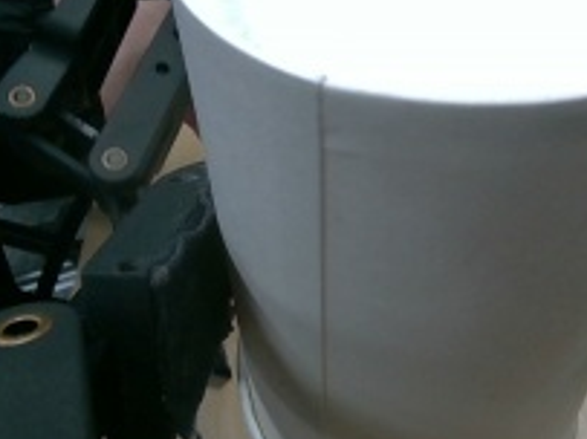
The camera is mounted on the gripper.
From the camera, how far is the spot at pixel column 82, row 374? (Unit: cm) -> 6.0 cm
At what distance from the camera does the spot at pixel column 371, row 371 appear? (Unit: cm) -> 6.8 cm
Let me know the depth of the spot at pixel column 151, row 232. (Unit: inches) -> 3.1 in
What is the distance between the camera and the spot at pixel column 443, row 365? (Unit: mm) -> 65 mm
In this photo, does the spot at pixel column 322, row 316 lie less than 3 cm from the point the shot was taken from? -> no
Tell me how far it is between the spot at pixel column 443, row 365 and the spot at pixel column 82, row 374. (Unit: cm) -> 3.5 cm
